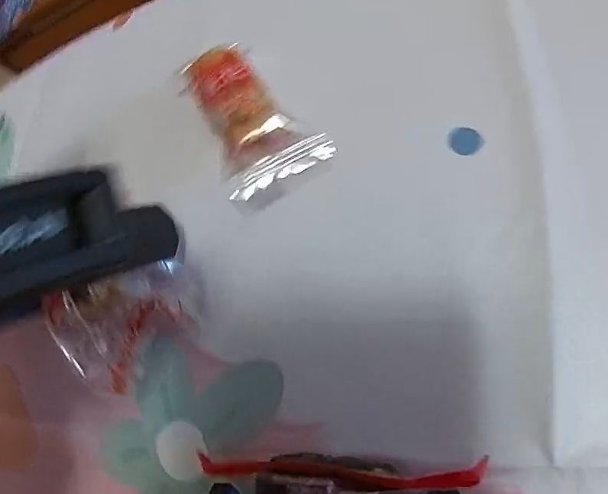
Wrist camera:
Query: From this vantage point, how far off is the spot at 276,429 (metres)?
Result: 0.129
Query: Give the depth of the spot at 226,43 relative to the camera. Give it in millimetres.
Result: 185
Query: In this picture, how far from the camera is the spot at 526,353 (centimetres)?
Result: 11.2
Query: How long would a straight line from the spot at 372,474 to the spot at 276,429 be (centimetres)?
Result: 3.2
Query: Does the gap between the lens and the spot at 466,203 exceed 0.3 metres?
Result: No.
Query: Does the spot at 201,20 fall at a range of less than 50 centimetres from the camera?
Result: Yes.
